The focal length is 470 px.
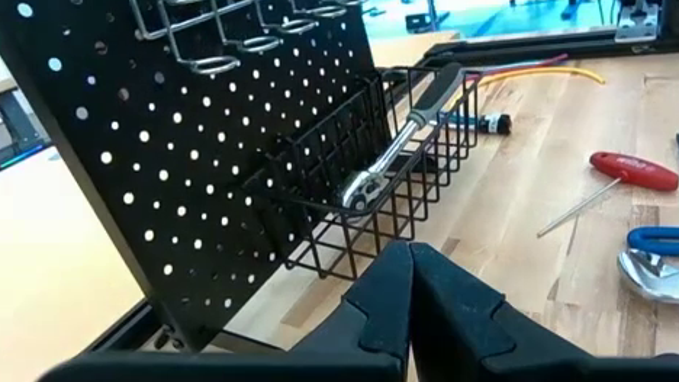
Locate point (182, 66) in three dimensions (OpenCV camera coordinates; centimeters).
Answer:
(-10.2, -8.1, 31.1)

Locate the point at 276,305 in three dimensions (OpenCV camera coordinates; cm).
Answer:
(-5.3, 9.7, 40.2)

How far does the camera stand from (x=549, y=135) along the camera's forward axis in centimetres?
54.0

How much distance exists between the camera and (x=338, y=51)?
451 millimetres

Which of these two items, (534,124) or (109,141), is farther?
(534,124)

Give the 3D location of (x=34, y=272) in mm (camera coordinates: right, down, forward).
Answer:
(-352, 94, 560)

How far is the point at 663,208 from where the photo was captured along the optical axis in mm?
377

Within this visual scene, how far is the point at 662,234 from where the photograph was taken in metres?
0.344

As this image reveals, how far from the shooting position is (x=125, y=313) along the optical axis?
0.407 meters

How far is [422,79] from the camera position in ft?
2.714

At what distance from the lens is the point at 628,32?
2.335ft

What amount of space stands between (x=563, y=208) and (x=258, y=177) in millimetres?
270

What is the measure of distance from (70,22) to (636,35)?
0.766 metres

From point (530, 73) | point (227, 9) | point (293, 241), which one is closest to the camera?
point (227, 9)

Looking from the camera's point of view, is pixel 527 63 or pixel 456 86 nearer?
pixel 456 86

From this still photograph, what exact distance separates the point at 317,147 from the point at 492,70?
49.5cm

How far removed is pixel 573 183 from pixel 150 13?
1.268 feet

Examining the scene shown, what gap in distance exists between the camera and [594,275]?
34.3cm

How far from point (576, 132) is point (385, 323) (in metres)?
0.541

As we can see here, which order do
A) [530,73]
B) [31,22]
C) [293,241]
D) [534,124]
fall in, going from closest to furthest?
[31,22]
[293,241]
[534,124]
[530,73]

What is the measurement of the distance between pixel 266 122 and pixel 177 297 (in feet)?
0.480

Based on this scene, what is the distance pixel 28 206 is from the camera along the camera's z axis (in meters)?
0.783

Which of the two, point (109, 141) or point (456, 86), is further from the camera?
point (456, 86)
